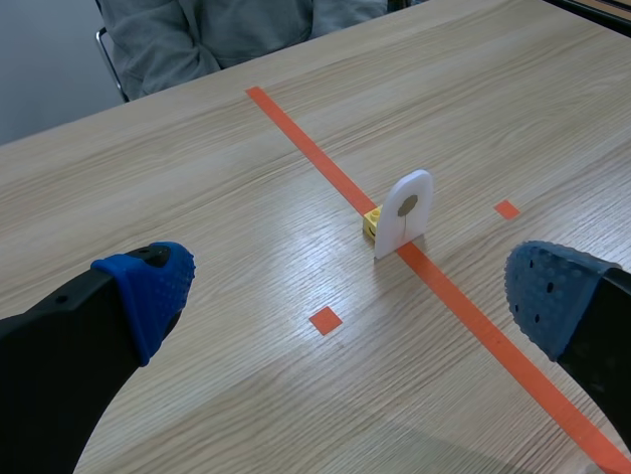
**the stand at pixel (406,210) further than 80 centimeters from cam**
No.

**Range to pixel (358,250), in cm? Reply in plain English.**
In this image, the depth of pixel (358,250) is roughly 36.8 centimeters.

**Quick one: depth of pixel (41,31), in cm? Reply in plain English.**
The estimated depth of pixel (41,31) from the camera is 92.9 centimeters.

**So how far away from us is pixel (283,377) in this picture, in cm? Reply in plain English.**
Pixel (283,377) appears at a camera distance of 29.9 centimeters.

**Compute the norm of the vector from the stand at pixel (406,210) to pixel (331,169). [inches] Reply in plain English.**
Between the stand at pixel (406,210) and pixel (331,169), the distance is 5.1 inches.

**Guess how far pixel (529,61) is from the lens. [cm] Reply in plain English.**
Looking through the camera, pixel (529,61) is about 55.6 centimeters away.

